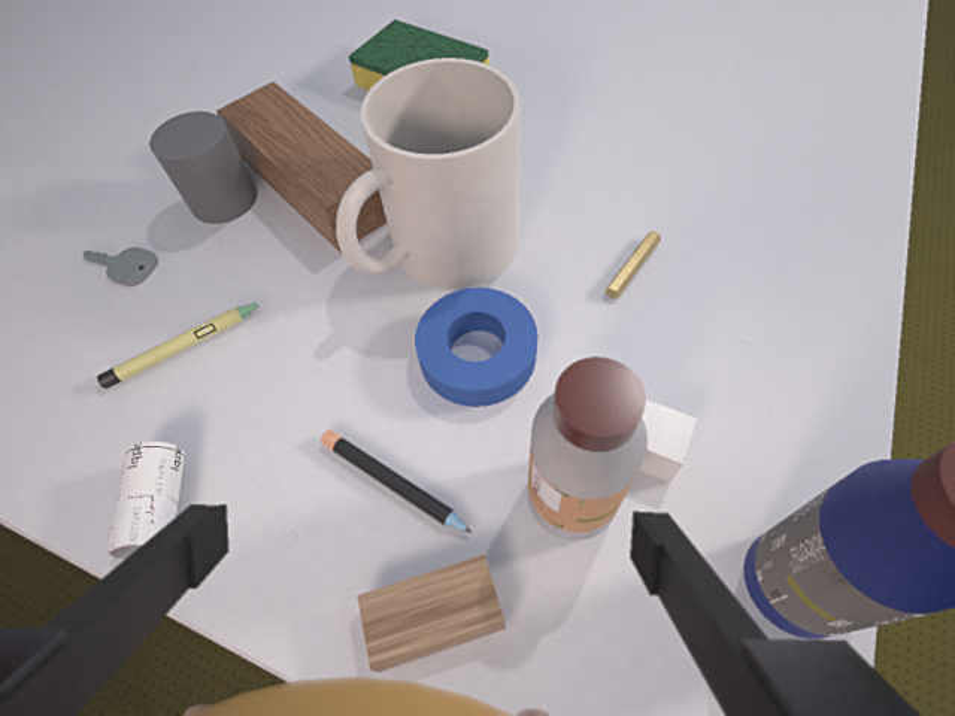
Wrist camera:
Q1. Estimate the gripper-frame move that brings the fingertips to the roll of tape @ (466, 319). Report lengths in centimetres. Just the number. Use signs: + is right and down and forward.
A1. 0.7, -3.9, 18.0

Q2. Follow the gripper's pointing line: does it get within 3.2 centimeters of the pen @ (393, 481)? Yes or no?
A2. No

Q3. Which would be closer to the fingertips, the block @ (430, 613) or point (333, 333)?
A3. block @ (430, 613)

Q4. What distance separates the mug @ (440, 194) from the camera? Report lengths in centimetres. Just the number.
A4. 28.6

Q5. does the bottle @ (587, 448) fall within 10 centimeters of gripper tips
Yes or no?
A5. Yes

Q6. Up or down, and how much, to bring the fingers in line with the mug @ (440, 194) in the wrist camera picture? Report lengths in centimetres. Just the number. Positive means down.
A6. -10.4

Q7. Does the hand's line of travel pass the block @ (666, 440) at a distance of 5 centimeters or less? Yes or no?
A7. No

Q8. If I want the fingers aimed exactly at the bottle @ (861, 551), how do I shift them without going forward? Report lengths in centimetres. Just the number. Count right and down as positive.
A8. 12.9, 1.7

